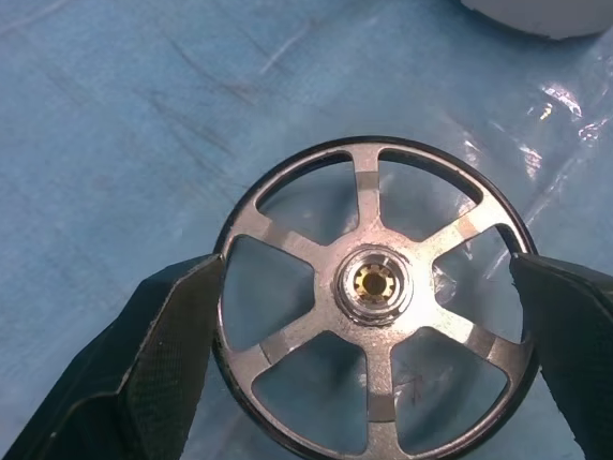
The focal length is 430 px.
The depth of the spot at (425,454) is 9 centimetres.
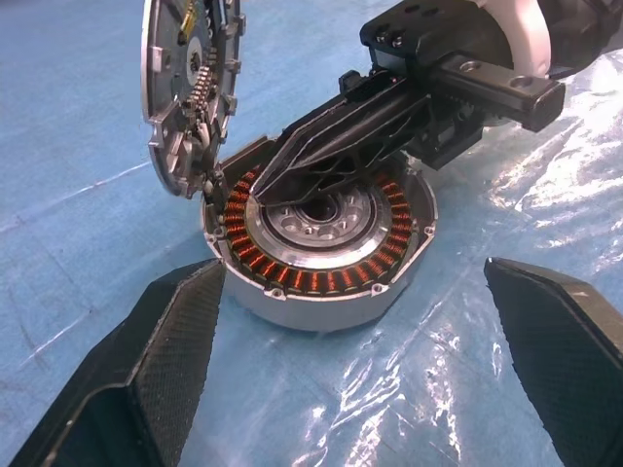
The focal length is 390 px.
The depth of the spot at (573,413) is 7 centimetres.
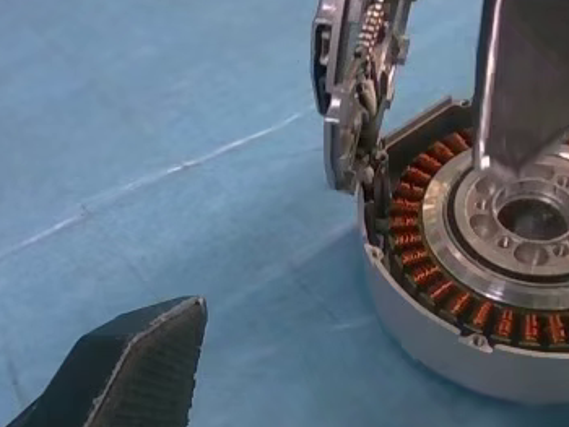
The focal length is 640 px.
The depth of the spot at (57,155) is 25 centimetres.
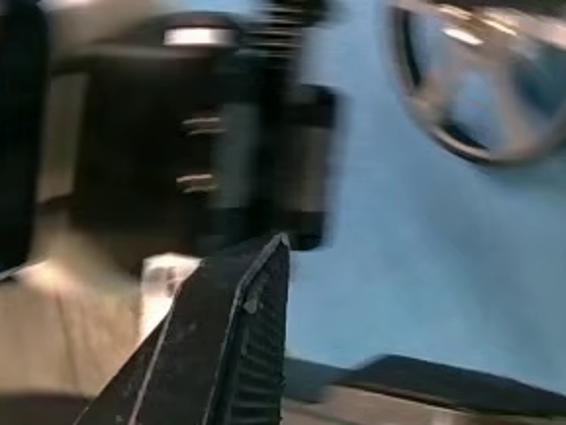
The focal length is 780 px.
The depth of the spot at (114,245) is 14 centimetres.
